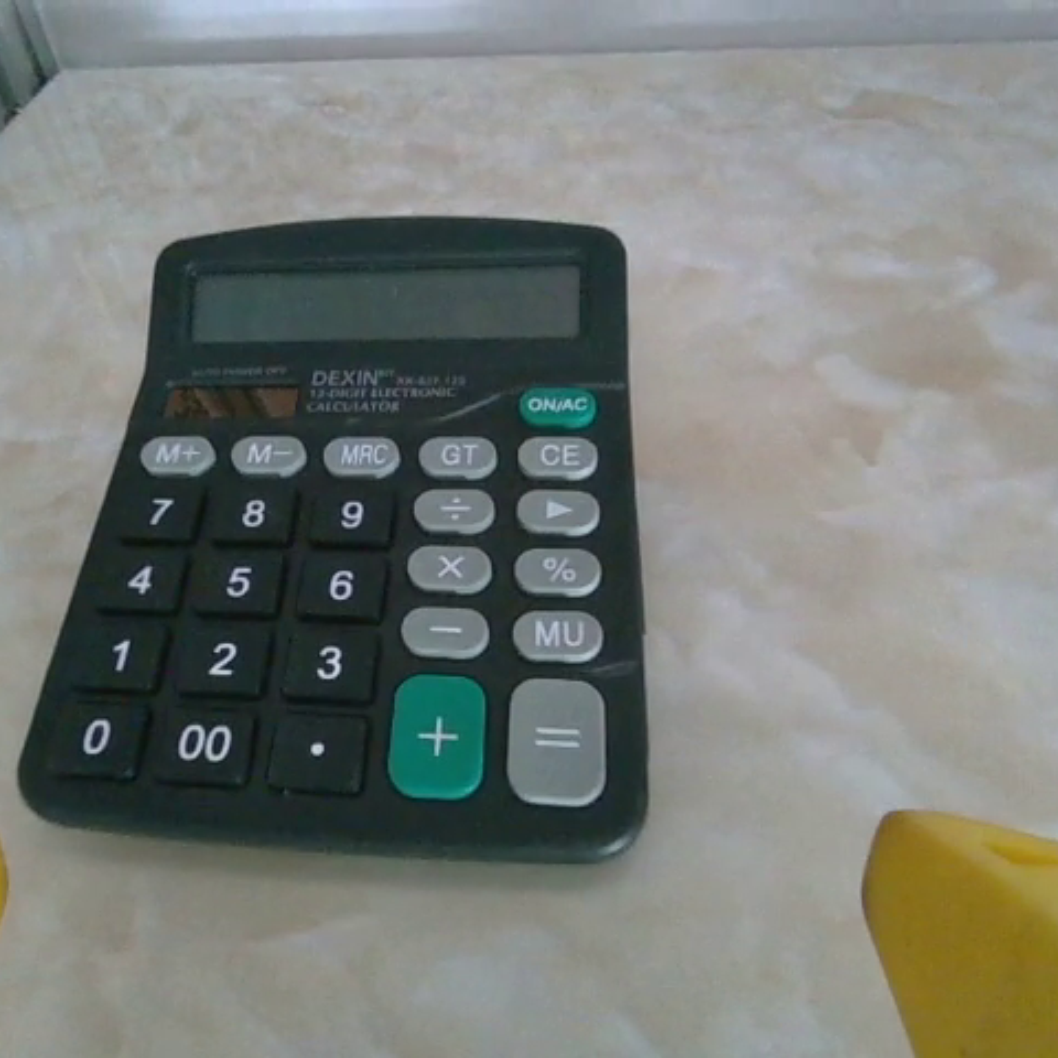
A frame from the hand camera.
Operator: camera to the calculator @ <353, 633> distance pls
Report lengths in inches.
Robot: Around 6.7 inches
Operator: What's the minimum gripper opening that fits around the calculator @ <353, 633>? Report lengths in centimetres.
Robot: Around 11.8 centimetres
